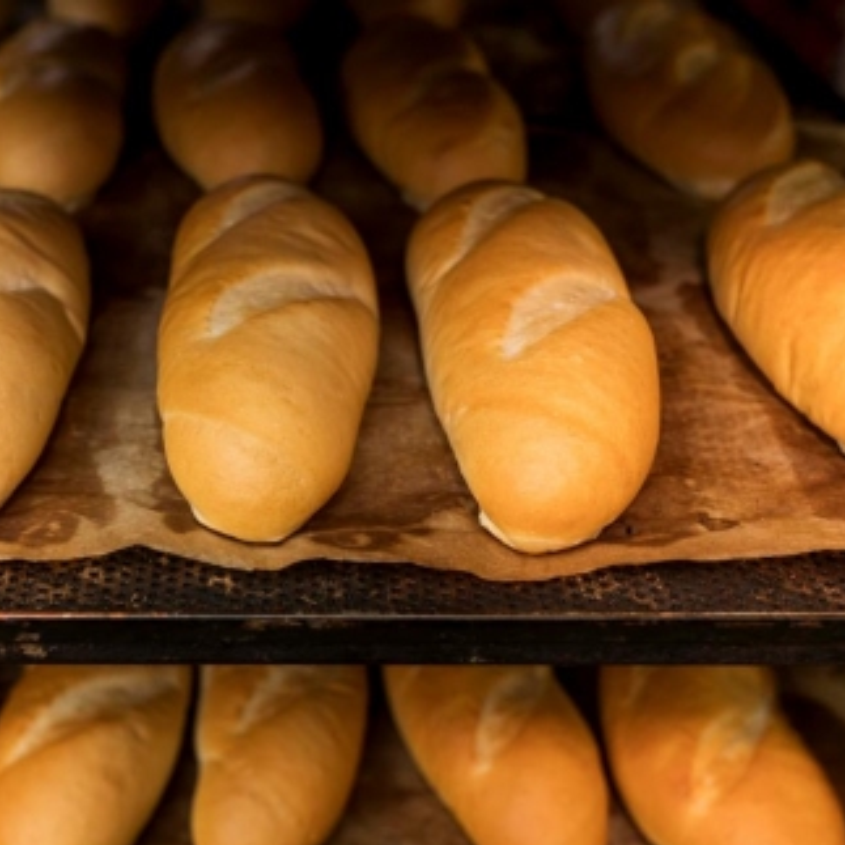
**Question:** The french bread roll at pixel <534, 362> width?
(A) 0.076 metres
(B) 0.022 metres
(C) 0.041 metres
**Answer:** (A)

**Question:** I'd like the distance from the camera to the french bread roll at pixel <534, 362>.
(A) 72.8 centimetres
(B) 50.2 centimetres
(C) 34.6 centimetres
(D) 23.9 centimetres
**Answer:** (B)

